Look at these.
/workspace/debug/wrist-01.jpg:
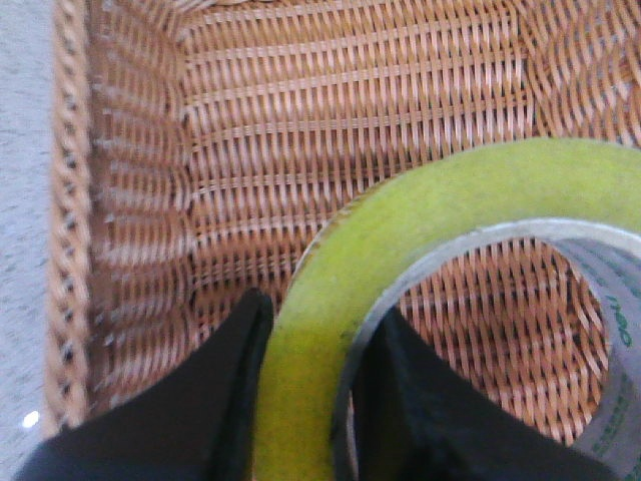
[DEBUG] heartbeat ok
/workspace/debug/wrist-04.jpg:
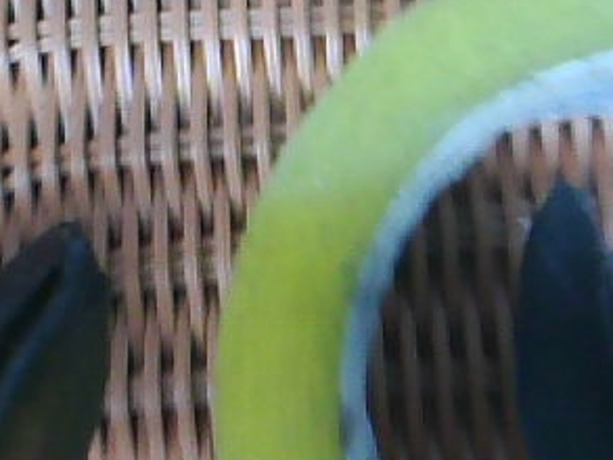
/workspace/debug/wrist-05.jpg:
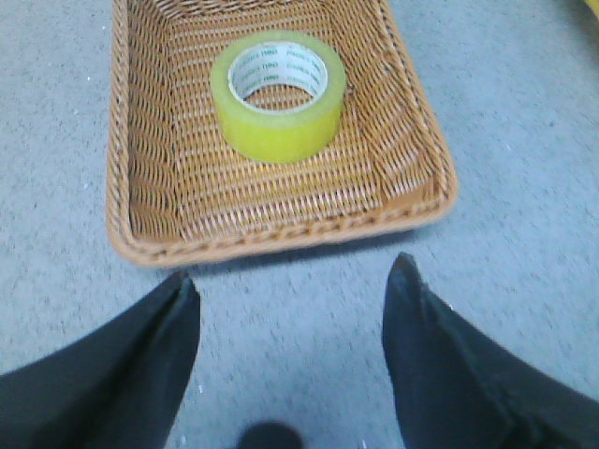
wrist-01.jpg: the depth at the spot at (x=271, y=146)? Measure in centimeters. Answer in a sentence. The z-distance from the camera to the spot at (x=271, y=146) is 24.9 cm.
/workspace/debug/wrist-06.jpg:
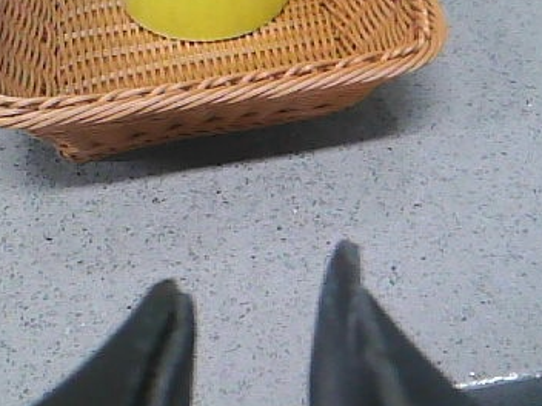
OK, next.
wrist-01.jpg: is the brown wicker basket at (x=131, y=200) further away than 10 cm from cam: Yes
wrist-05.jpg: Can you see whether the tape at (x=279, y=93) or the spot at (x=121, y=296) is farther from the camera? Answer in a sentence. As for the tape at (x=279, y=93) and the spot at (x=121, y=296), the farther away is the tape at (x=279, y=93).
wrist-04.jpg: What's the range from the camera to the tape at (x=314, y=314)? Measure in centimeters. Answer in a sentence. The tape at (x=314, y=314) lies at roughly 13.0 cm from the camera.
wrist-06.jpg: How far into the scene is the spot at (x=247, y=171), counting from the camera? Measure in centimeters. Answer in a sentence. The z-distance from the camera to the spot at (x=247, y=171) is 40.8 cm.
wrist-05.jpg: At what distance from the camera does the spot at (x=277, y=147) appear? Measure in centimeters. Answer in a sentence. The distance from the camera to the spot at (x=277, y=147) is 37.0 cm.
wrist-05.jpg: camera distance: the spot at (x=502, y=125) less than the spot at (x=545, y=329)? No
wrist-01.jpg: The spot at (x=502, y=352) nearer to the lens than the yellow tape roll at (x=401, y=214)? No
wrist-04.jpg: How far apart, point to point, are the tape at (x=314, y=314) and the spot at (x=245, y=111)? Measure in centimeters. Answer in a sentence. The actual distance between the tape at (x=314, y=314) and the spot at (x=245, y=111) is close to 6.4 cm.
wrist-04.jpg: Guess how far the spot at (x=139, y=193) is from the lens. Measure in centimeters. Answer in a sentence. Measured from the camera, the spot at (x=139, y=193) is 18.3 cm away.
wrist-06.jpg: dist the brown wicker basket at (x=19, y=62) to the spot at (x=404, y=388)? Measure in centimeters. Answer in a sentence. The estimated distance from the spot at (x=404, y=388) to the brown wicker basket at (x=19, y=62) is 37.5 cm.
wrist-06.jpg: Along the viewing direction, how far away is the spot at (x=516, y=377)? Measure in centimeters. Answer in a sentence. Relative to the camera, the spot at (x=516, y=377) sits at a depth of 33.4 cm.
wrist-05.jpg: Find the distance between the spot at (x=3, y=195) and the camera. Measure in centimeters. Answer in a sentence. The spot at (x=3, y=195) lies at roughly 39.6 cm from the camera.
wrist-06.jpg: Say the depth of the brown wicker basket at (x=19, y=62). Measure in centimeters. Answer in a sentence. The distance between the camera and the brown wicker basket at (x=19, y=62) comes out to 41.3 cm.
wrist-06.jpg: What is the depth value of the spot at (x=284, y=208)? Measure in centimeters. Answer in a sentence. Measured from the camera, the spot at (x=284, y=208) is 39.3 cm away.
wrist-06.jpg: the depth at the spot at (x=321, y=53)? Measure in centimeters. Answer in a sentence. Measured from the camera, the spot at (x=321, y=53) is 44.5 cm away.
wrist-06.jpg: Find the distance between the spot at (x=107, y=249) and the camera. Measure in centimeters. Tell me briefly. The depth at the spot at (x=107, y=249) is 38.0 cm.
